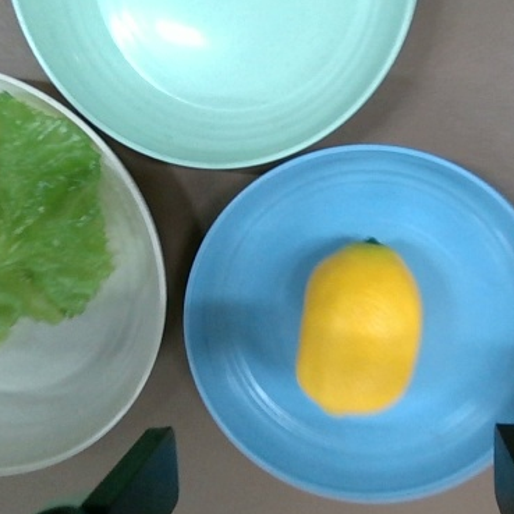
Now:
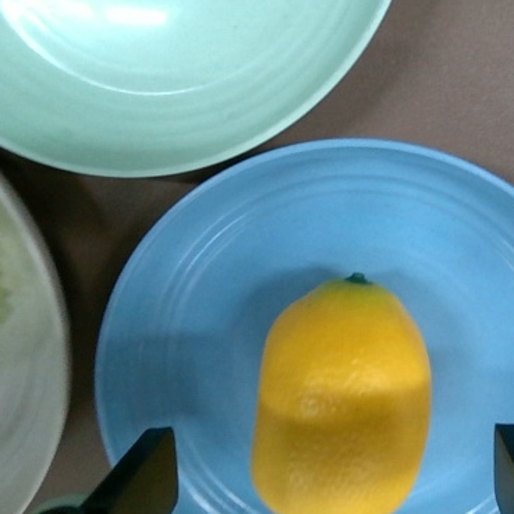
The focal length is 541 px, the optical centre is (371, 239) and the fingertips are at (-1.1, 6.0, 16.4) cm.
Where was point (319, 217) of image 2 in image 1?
[344, 200]
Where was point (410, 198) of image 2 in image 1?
[410, 187]
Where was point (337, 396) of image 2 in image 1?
[359, 317]
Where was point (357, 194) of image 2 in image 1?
[371, 183]
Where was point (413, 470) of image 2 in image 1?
[408, 371]
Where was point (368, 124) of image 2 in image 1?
[380, 134]
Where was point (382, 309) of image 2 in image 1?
[389, 262]
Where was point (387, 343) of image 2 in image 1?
[393, 282]
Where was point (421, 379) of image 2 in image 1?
[415, 310]
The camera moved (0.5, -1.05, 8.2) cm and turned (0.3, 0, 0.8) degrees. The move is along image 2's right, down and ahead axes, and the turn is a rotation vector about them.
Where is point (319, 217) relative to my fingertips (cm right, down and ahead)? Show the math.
In image 1: (344, 200)
Lens distortion: small
Without the rotation = (344, 200) rotated by (-0.3, 0, -0.8) degrees = (343, 203)
Shift in x = 343 − 319 = 24 px
Pixels from centre = 343 − 371 = -28 px
Depth = (focal length × move right − pixels from centre × move ahead) ÷ shift = (541 × 0.5 − (-28) × 8.2) ÷ 24 = (270.5 − (-229.6)) ÷ 24 = 500.1 ÷ 24 = 20.8 cm
Right of the camera = (x − centre x) × depth ÷ focal length = (319 − 371) × 20.8 ÷ 541 = -2.0 cm
Down from the camera = (y − centre y) × depth ÷ focal length = (217 − 239) × 20.8 ÷ 541 = -0.8 cm
Offset = (right, down, depth) − fingertips = (-2.0, -0.8, 20.8) − (-1.1, 6.0, 16.4) = (-0.9, -6.8, 4.4) cm
Is that point where the fingertips would close? no
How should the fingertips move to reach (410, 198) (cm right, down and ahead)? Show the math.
In image 1: (410, 187)
Lens distortion: small
Without the rotation = (410, 187) rotated by (-0.3, 0, -0.8) degrees = (409, 189)
Shift in y = 189 − 198 = -9 px, too small to triangulate
Depth by eye ≈ 20.1 cm
Right of the camera = (x − centre x) × depth ÷ focal length = (410 − 371) × 20.1 ÷ 541 = 1.4 cm
Down from the camera = (y − centre y) × depth ÷ focal length = (198 − 239) × 20.1 ÷ 541 = -1.5 cm
Offset = (right, down, depth) − fingertips = (1.4, -1.5, 20.1) − (-1.1, 6.0, 16.4) = (2.5, -7.5, 3.7) cm
Is that point where the fingertips would close? no
